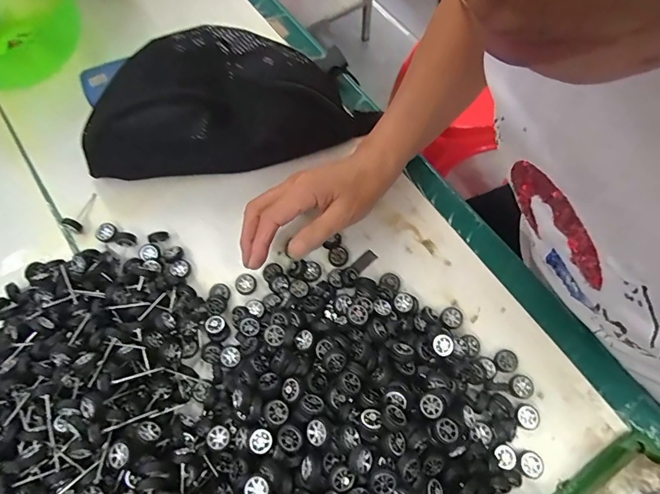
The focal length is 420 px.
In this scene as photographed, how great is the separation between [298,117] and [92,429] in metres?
0.332

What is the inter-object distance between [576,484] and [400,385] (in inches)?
6.70

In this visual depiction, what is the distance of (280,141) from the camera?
1.439 ft

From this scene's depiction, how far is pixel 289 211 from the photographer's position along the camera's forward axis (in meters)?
0.346

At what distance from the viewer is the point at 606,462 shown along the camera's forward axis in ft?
1.122

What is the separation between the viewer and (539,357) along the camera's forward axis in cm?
37.5

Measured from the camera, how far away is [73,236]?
430 mm

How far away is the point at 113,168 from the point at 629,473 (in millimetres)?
519

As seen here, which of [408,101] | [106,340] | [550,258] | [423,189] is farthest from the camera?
[423,189]

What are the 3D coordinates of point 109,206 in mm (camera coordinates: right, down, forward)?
(-228, -42, 430)

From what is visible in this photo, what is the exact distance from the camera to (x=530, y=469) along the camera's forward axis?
1.114 ft

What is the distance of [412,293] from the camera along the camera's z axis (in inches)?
15.89

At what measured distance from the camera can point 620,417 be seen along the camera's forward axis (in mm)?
362

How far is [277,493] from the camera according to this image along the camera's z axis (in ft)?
0.967

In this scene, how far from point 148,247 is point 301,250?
6.53 inches

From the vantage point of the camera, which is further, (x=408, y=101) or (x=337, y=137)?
(x=337, y=137)

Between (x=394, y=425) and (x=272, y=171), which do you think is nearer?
(x=394, y=425)

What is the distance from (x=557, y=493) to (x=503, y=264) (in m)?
0.197

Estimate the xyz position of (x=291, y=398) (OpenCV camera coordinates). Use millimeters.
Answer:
(-29, 116, 317)

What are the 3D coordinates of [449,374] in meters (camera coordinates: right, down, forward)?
(0.103, 0.110, 0.357)

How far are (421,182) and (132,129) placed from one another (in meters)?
0.286

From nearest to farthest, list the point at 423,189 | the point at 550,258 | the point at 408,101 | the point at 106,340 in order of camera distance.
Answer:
the point at 550,258
the point at 106,340
the point at 408,101
the point at 423,189
